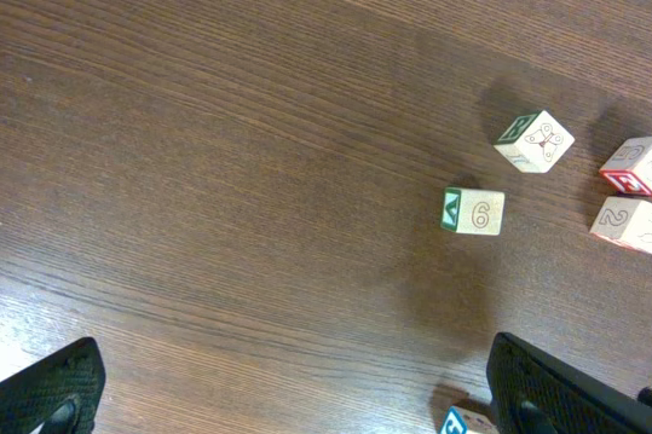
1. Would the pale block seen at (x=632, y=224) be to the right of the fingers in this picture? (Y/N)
Y
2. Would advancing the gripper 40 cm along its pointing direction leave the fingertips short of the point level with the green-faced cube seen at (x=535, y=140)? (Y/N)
N
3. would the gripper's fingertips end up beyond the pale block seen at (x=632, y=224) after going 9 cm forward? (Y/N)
N
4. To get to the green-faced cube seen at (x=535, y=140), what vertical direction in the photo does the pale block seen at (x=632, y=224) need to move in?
up
